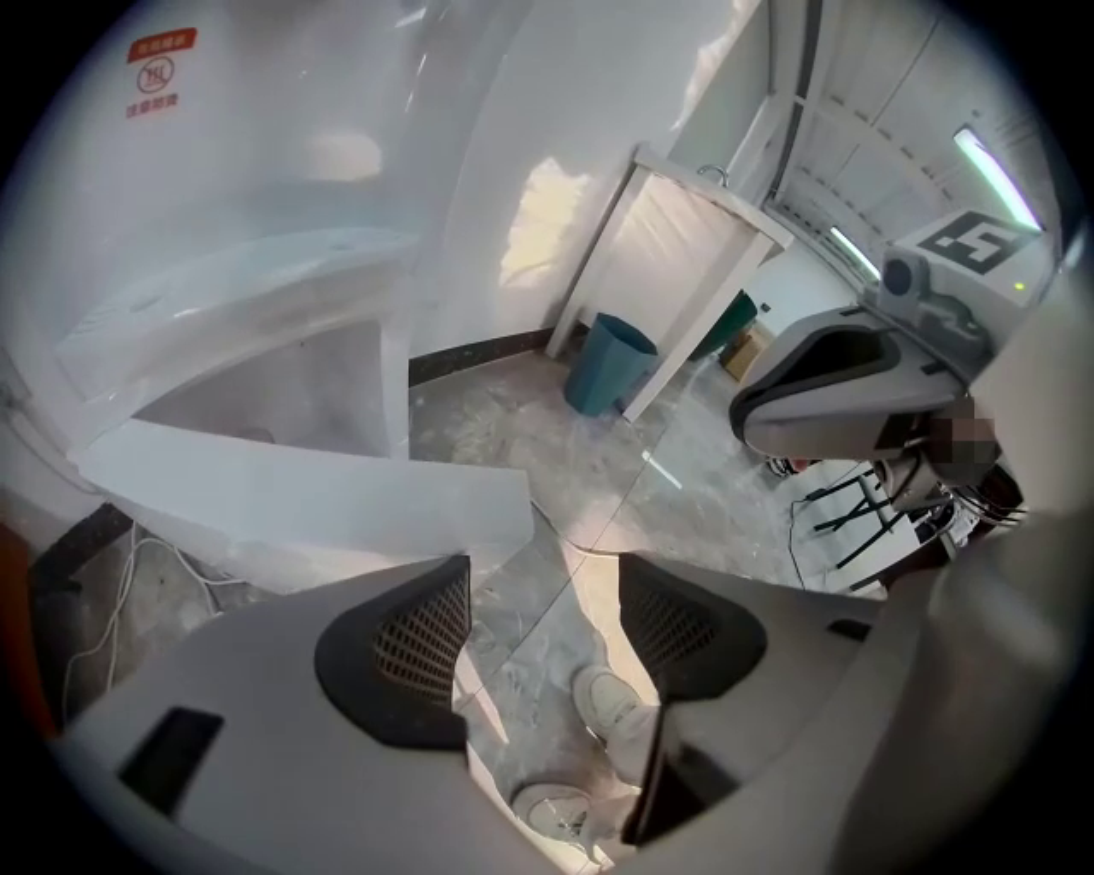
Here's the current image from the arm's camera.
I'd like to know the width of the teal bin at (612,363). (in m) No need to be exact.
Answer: Around 0.19 m, I'd say.
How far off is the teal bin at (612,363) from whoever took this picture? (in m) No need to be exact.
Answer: Approximately 0.71 m.
